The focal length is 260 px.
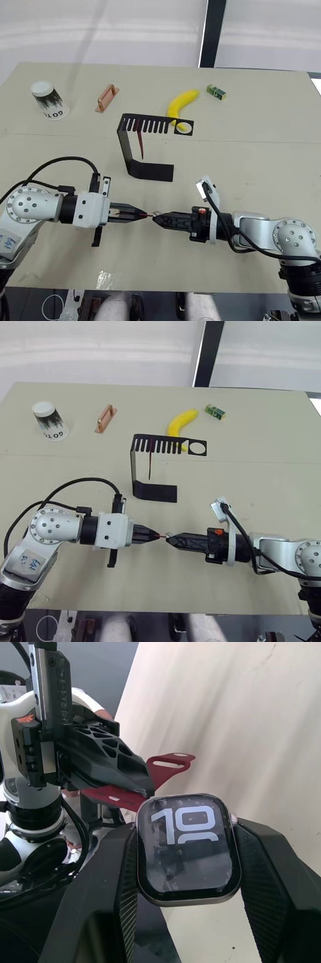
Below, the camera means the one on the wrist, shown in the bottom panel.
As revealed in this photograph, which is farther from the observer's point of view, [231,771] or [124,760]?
[231,771]

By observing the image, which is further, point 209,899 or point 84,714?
point 84,714

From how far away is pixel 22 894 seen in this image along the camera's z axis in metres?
0.272

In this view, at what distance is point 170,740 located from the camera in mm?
340

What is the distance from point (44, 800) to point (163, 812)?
8.98 inches

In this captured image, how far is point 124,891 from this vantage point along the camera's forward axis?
2.58 inches

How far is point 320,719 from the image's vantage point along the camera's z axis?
0.512 ft

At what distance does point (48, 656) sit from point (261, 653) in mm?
176

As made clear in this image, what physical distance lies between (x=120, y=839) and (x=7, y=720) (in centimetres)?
11.7

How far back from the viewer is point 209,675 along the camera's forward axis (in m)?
0.289

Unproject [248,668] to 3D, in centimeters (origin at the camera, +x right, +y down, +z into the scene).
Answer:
(7.6, -11.6, 22.7)

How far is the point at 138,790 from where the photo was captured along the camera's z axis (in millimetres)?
113

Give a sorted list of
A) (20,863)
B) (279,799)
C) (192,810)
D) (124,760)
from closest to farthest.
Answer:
(192,810) → (124,760) → (279,799) → (20,863)

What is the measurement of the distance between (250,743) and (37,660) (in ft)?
0.504

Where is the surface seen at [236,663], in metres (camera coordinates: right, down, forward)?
(0.071, -0.130, 0.246)

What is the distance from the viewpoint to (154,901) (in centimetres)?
8.2

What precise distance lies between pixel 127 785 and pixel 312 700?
0.131 m

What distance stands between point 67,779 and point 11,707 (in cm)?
5.7

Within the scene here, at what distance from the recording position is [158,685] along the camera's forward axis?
432 millimetres

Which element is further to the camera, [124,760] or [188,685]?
[188,685]

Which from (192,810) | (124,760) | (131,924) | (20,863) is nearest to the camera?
(131,924)

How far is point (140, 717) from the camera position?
48.2 centimetres

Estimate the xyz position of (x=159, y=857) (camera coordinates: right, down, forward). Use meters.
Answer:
(0.000, 0.018, 0.087)
